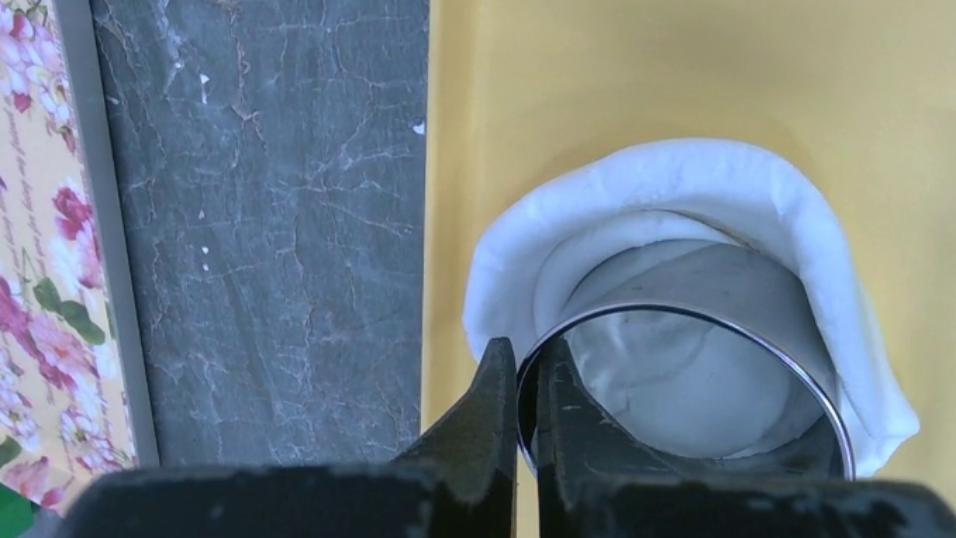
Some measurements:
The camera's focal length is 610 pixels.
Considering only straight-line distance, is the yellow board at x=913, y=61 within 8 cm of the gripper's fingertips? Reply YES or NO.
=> NO
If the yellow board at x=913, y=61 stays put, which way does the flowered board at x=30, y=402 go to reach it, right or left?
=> right
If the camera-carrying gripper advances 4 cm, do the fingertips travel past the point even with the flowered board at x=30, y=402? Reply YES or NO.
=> NO
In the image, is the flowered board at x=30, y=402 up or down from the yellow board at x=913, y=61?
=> down
